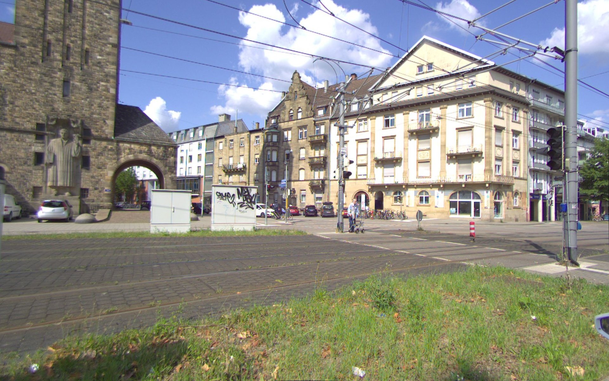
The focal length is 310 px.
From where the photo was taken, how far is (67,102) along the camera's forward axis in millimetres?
26500

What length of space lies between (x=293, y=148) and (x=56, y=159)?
35.9 m

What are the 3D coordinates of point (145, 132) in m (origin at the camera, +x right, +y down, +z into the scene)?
(-15.48, -5.53, 30.00)

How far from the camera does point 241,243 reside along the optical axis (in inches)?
400

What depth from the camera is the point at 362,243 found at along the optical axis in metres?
10.8

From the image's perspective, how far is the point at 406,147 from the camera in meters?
44.3

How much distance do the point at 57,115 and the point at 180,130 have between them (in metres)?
53.6

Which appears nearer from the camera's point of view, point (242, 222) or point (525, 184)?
point (242, 222)

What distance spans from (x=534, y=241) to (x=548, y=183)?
4214 cm

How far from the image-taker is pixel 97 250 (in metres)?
8.30

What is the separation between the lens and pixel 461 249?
1019cm

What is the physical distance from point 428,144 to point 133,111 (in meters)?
35.8

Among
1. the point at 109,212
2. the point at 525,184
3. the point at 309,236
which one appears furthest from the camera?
the point at 525,184

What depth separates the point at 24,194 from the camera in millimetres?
25065

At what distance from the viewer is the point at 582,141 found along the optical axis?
62.6m

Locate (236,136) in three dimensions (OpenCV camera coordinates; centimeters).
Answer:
(-1444, -1119, 6442)

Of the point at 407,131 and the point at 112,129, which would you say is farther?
the point at 407,131

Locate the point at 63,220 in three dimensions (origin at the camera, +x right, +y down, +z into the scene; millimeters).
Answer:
(-16610, 1844, 21345)

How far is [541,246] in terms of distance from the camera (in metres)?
11.4

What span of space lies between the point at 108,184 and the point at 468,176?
129 ft

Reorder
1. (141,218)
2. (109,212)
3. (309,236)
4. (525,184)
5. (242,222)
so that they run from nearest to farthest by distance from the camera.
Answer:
(309,236), (242,222), (141,218), (109,212), (525,184)

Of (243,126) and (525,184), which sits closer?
(525,184)

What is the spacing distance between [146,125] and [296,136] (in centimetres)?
2882
